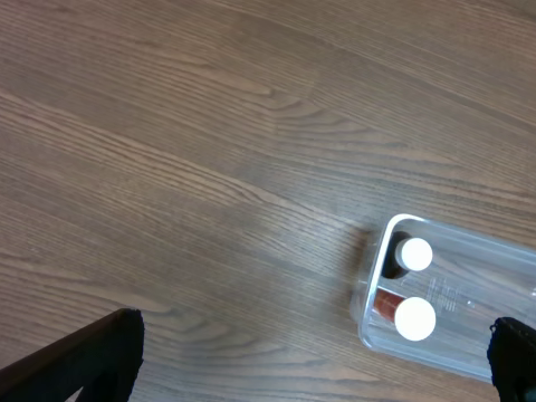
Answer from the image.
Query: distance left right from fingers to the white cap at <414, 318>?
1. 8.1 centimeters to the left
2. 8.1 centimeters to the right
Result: 2.
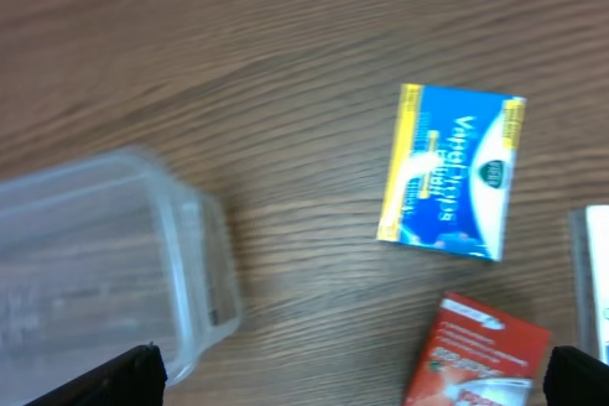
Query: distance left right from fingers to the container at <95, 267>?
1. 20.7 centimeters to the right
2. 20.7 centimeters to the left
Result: 2.
